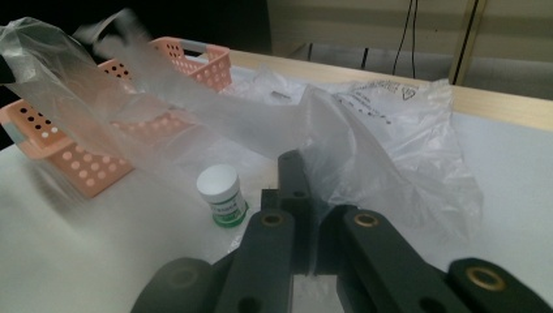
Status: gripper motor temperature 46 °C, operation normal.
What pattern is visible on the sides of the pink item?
Rows of round holes.
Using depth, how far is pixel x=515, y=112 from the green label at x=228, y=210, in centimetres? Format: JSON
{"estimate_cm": 39.1}
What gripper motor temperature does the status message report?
The reported gripper motor temperature is 46 °C.
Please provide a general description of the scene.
A dark gripper extends over a pale tabletop, with crumpled transparent plastic around its fingers. A small container with a white lid stands to the left of the gripper, and a perforated pink basket lies farther back. A wooden edge and two thin dark cables are visible in the background.
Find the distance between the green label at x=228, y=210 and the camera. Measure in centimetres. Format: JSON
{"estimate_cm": 27.5}
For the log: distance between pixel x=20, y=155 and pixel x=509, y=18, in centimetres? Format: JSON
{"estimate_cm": 162.3}
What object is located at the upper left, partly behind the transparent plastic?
A pink plastic basket.
